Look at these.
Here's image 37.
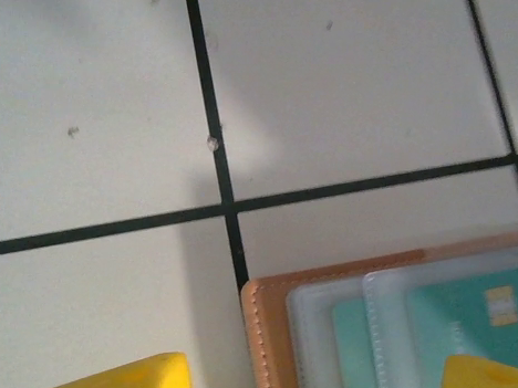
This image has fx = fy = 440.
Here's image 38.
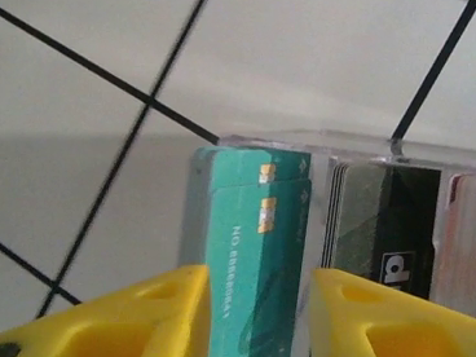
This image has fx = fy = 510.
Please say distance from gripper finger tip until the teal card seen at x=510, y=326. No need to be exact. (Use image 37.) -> 70 millimeters
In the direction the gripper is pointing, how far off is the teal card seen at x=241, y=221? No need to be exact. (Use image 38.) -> 49 millimeters
